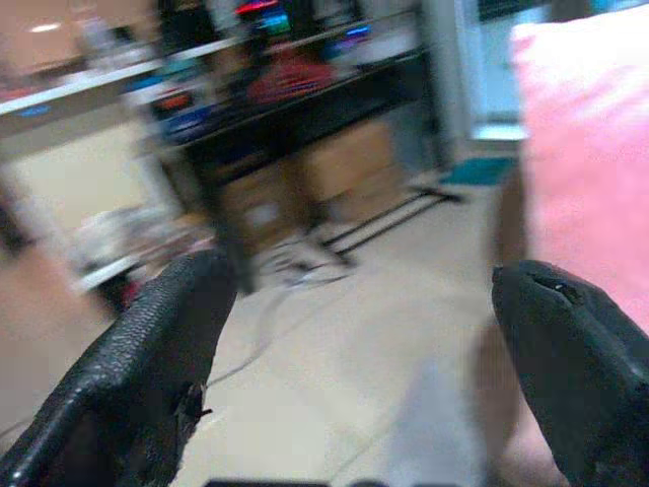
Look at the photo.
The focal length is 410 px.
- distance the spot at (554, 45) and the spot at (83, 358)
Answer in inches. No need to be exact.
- ~13 inches
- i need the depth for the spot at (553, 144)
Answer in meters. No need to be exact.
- ~0.27 meters
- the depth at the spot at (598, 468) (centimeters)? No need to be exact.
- ~7 centimeters
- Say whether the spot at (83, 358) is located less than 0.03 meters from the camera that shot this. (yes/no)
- No
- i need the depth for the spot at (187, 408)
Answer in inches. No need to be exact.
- ~3 inches
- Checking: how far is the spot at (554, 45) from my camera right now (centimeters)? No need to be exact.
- ~29 centimeters
